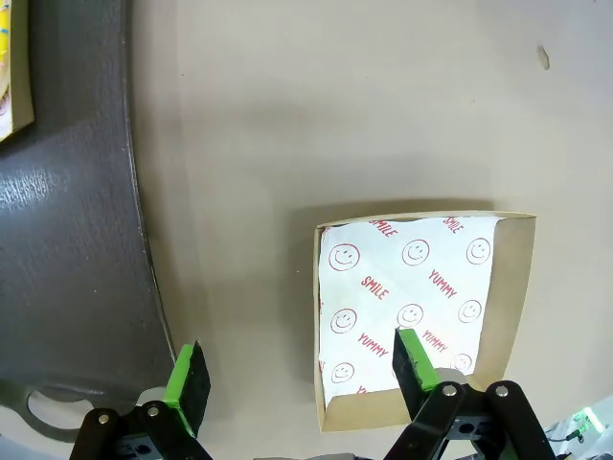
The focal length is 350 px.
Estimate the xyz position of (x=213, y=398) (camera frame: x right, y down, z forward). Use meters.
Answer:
(-0.069, 0.121, 0.232)

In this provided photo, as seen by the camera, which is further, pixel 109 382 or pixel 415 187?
pixel 109 382

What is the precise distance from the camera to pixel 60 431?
0.21 meters

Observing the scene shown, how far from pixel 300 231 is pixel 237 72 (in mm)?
97

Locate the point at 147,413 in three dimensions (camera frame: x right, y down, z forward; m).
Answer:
(-0.046, 0.052, 0.084)

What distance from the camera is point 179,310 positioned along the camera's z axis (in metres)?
0.21

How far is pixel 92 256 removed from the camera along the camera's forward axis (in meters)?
0.19

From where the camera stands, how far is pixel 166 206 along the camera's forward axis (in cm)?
19.1

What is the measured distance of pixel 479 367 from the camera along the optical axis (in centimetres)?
23.1

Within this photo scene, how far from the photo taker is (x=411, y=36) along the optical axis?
17.0cm

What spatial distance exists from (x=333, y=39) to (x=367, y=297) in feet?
0.51

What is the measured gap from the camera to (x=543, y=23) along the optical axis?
165 mm

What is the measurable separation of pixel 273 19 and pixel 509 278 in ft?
0.70

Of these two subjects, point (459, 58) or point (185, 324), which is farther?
point (185, 324)

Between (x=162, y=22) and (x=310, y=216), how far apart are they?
0.14 metres

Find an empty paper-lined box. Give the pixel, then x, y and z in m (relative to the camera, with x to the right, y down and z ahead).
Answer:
(517,278), at (0.137, 0.028, 0.194)

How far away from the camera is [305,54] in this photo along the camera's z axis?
0.17 m

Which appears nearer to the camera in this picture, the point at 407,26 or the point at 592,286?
the point at 407,26
